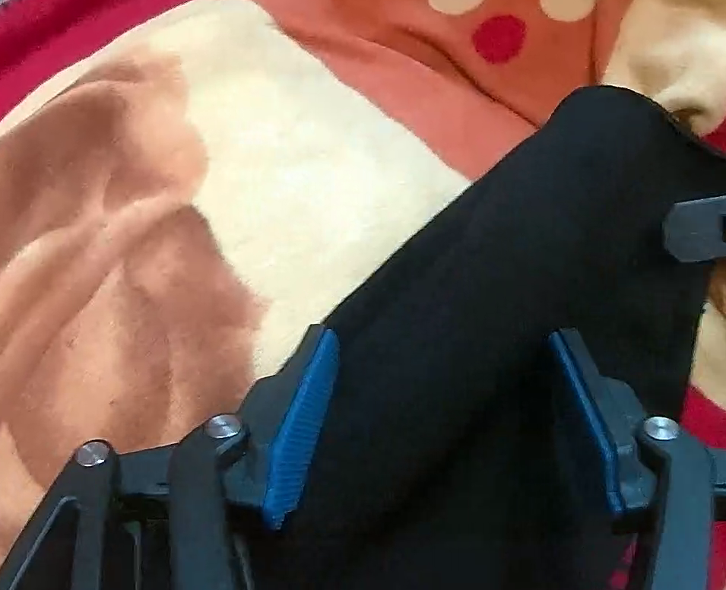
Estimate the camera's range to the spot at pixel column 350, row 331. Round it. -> 5 in
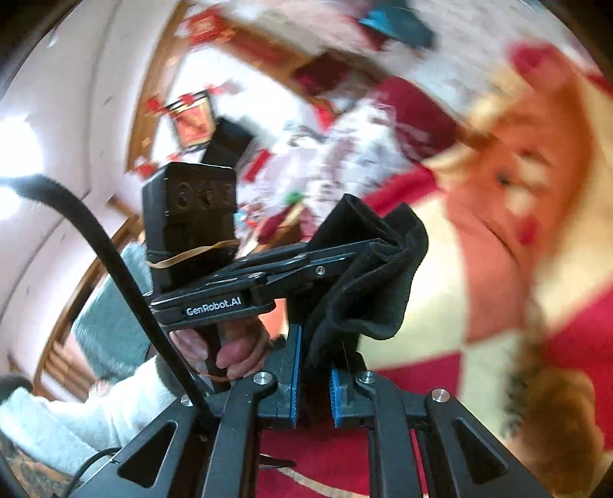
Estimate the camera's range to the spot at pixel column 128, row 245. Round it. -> 28 in
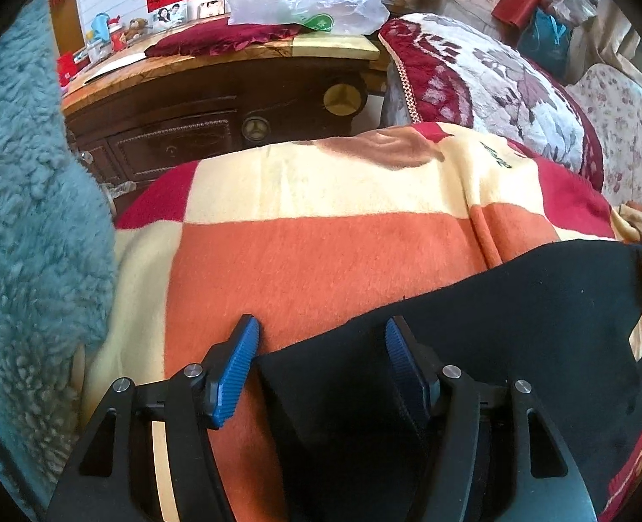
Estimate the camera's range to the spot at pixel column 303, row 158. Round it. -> 7 in
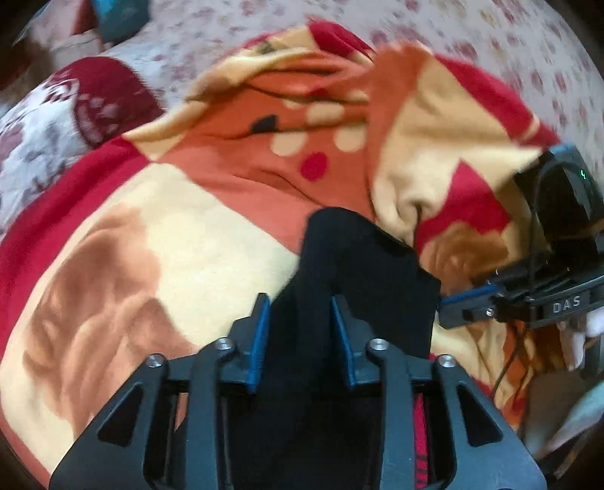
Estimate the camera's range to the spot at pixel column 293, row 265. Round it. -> 6 in
